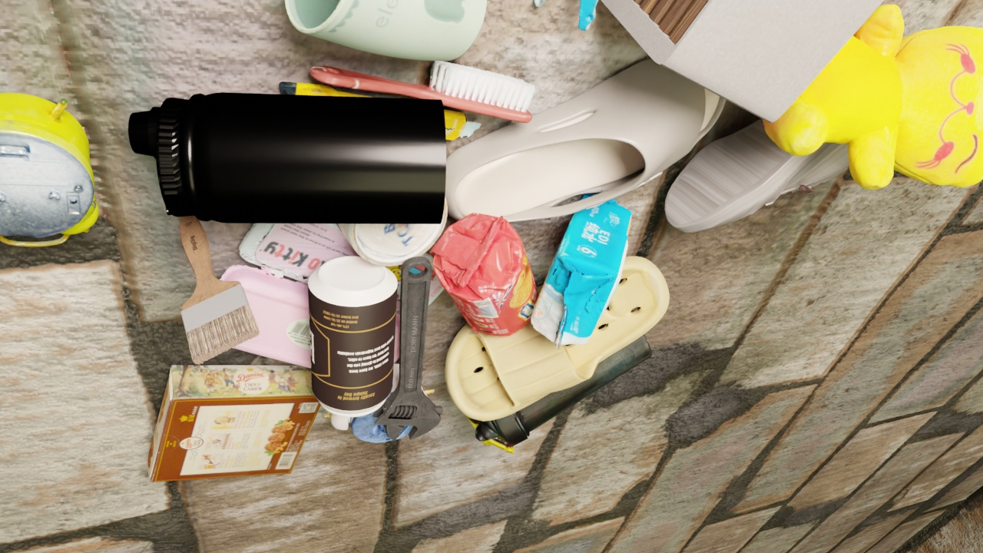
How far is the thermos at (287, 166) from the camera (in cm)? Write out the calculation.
Opposite edges: (131, 148), (445, 148)
Actual size parallel to the image plane ≈ 21.3 cm
Size in pixels = 445 - 131 = 314 px
Focal length ≈ 700 px
Depth = focal length · actual size / size in pixels = 700 · 21.3 / 314 = 47.5 cm
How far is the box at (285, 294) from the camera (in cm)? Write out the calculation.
Opposite edges: (290, 223), (290, 364)
Actual size parallel to the image plane ≈ 12.7 cm
Size in pixels = 364 - 223 = 141 px
Depth = focal length · actual size / size in pixels = 700 · 12.7 / 141 = 63.0 cm
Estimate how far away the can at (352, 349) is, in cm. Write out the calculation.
Opposite edges: (347, 256), (347, 423)
Actual size parallel to the image plane ≈ 14.3 cm
Size in pixels = 423 - 256 = 167 px
Depth = focal length · actual size / size in pixels = 700 · 14.3 / 167 = 59.9 cm
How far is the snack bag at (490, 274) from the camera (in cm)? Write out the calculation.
Opposite edges: (457, 221), (521, 328)
Actual size parallel to the image plane ≈ 11.3 cm
Size in pixels = √((521 - 457)² + (328 - 221)²) = 125 px
Depth = focal length · actual size / size in pixels = 700 · 11.3 / 125 = 63.3 cm
